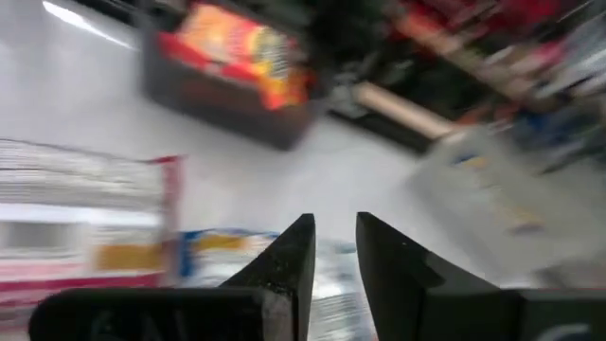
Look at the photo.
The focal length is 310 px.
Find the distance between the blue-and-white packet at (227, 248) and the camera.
About 22.7 centimeters
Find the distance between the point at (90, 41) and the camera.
About 32.1 centimeters
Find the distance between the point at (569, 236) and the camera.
About 37.1 centimeters
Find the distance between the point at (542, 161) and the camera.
About 321.7 centimeters
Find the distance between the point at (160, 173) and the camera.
About 21.8 centimeters
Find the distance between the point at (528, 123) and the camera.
About 299.4 centimeters
